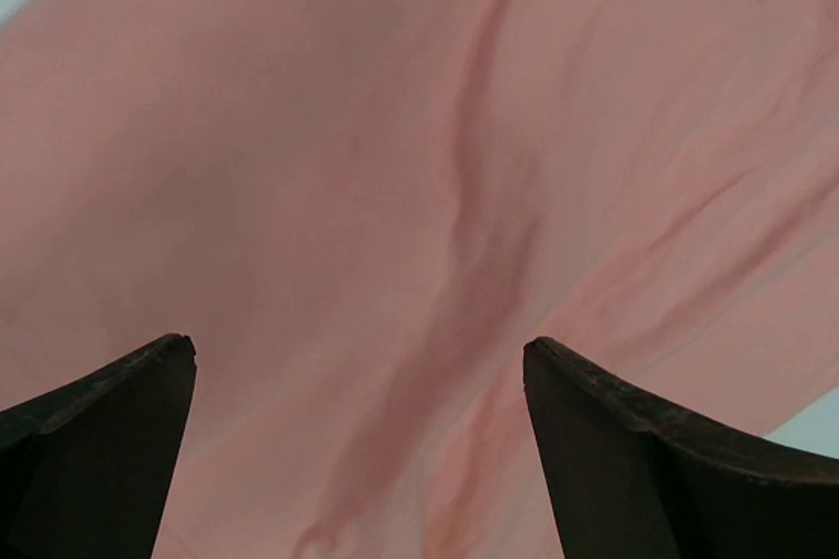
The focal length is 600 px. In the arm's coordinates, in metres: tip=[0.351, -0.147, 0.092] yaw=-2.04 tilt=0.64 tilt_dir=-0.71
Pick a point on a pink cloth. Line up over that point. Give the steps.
Pink cloth: pixel (366, 148)
Going straight down, the gripper lands at: (332, 272)
Offset right in the picture ≈ 0.014 m
Offset up in the picture ≈ 0.044 m
Picture right, in the arm's axes = (cos(yaw), sin(yaw)) = (cos(-2.04), sin(-2.04)) = (-0.452, -0.892)
Picture up, in the arm's axes = (-sin(yaw), cos(yaw)) = (0.892, -0.452)
Move = offset right × picture right + offset up × picture up = 0.014 × (-0.452, -0.892) + 0.044 × (0.892, -0.452) = (0.033, -0.032) m
Target = tip + move = (0.351, -0.147) + (0.033, -0.032) = (0.384, -0.179) m
Length of the move = √(0.033² + (-0.032)²) = 0.046 m
Lined up already (within 0.02 m)? 0.046 ≥ 0.02, so no
